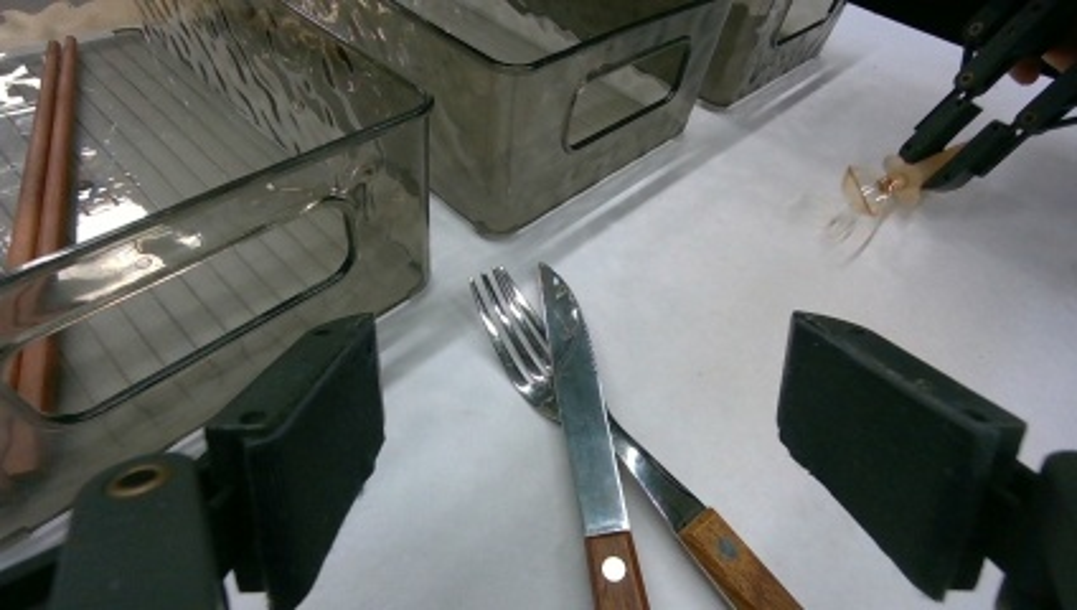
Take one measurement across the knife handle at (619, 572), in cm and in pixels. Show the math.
Actual size: about 1.3 cm
Edges: (590, 577), (638, 569)
Size in the image = sqrt((638 - 590)^2 + (577 - 569)^2) = 49 px
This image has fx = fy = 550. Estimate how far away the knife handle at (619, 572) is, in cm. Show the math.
Distance from the camera = focal length * actual size / size in the image = 550 * 1.3 / 49 = 14.6 cm
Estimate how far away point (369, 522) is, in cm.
15.3
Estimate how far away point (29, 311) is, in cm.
10.6
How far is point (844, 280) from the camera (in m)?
0.245
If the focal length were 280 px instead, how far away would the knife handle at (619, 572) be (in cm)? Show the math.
Distance from the camera = focal length * actual size / size in the image = 280 * 1.3 / 49 = 7.4 cm
